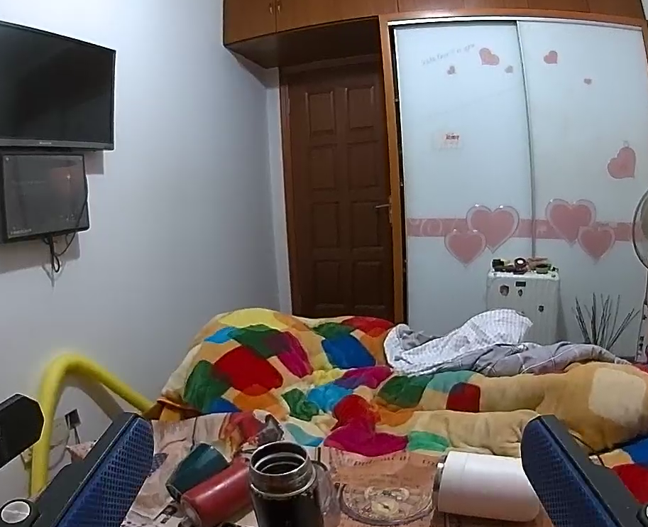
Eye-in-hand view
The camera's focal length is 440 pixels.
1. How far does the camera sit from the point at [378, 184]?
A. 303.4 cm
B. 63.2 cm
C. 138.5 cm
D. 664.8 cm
A.
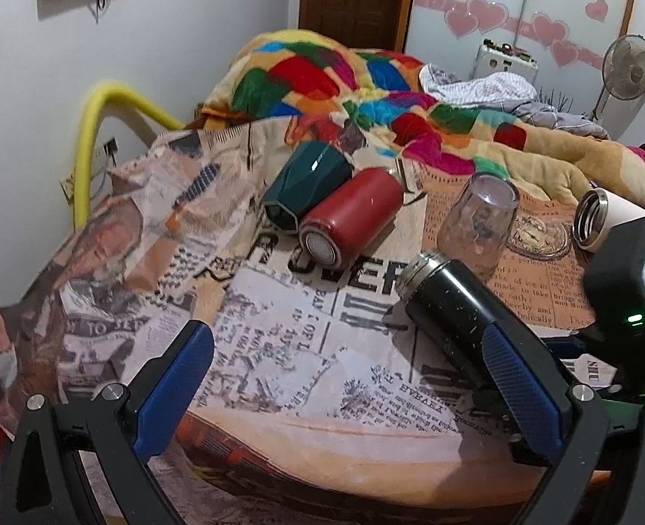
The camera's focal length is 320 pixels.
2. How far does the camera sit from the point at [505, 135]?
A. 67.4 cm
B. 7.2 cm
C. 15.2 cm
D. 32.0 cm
A.
